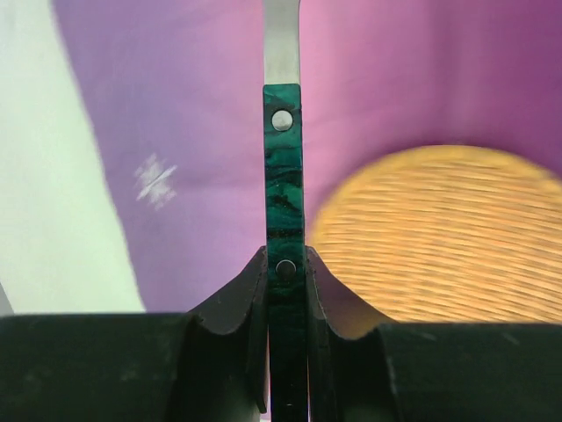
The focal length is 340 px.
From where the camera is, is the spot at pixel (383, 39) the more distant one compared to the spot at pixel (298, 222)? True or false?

True.

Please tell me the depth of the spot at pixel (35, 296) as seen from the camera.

About 39.0 centimetres.

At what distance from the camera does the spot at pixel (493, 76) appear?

About 19.6 centimetres.

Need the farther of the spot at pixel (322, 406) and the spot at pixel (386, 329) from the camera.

The spot at pixel (322, 406).

